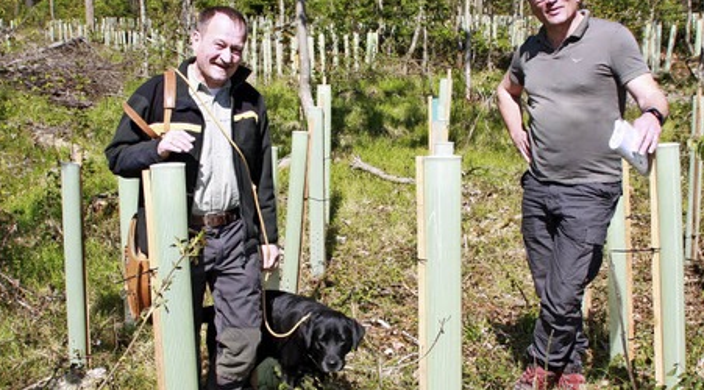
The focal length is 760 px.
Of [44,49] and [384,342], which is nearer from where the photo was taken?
[384,342]

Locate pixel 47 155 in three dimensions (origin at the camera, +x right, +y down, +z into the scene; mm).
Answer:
(-3281, -426, 8358)

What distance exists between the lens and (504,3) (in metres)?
25.0

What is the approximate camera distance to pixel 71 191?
12.8ft

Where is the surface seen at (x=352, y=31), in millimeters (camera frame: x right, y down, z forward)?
(7, -3772, 17846)

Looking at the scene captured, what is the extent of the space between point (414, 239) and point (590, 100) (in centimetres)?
317

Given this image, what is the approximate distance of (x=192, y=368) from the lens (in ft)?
9.46

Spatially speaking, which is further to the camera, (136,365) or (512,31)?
(512,31)

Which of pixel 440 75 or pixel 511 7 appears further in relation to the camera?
pixel 511 7

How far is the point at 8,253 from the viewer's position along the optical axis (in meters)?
5.37

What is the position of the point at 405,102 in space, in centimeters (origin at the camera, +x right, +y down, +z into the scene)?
(83, -145, 1199)

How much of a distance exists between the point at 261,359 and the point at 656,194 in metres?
2.04

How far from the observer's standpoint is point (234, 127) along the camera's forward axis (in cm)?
338

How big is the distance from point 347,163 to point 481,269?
3.30 meters

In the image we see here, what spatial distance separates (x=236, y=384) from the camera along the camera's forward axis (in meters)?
3.44

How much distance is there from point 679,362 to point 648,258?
3.39 metres

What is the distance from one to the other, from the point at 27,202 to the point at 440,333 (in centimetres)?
522

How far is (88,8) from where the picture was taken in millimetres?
29109

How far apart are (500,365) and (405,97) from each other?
866 cm

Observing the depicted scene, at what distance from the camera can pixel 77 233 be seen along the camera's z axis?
3919mm

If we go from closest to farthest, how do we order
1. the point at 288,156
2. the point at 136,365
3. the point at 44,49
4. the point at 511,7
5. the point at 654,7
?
1. the point at 136,365
2. the point at 288,156
3. the point at 654,7
4. the point at 44,49
5. the point at 511,7

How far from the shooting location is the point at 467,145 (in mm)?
9391

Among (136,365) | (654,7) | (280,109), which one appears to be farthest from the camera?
(654,7)
